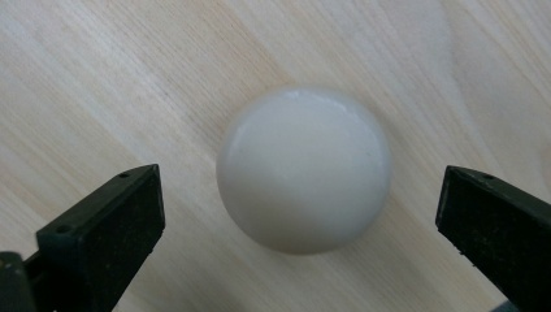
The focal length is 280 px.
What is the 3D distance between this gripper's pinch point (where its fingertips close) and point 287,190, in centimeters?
2.6

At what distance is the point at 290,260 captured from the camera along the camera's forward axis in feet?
0.492

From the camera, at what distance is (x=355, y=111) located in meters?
0.130

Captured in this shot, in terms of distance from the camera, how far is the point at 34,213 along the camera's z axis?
150mm

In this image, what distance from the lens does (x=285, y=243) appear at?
144 mm

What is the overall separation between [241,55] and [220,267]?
4.31 inches

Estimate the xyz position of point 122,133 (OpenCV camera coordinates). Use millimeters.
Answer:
(-74, -11, 137)

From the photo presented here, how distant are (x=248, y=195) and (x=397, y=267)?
0.286 feet

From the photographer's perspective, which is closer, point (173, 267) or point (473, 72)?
point (473, 72)

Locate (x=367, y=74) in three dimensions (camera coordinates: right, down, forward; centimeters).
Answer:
(4.1, -3.6, 12.6)

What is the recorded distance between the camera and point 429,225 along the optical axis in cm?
14.2

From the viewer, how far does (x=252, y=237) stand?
0.480ft

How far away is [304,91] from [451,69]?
0.215 feet

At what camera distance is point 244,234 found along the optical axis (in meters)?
0.147

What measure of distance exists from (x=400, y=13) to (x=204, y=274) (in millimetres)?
160

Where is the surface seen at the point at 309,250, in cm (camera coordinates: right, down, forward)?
(1.8, 4.8, 14.4)

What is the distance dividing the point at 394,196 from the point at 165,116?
0.387 ft

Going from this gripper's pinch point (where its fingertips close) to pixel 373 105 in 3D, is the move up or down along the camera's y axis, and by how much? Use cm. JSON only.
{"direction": "up", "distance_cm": 2.9}

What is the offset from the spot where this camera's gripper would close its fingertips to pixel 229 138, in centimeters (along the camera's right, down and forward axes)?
(-3.1, -1.5, 2.3)

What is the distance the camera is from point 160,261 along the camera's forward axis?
6.01 inches

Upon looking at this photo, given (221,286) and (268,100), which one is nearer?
(268,100)

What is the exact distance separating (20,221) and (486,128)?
0.791 ft

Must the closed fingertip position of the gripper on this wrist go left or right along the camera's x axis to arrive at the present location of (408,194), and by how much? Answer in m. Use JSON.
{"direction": "right", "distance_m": 0.057}

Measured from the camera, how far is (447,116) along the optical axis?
12.9 centimetres

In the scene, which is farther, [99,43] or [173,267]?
[173,267]
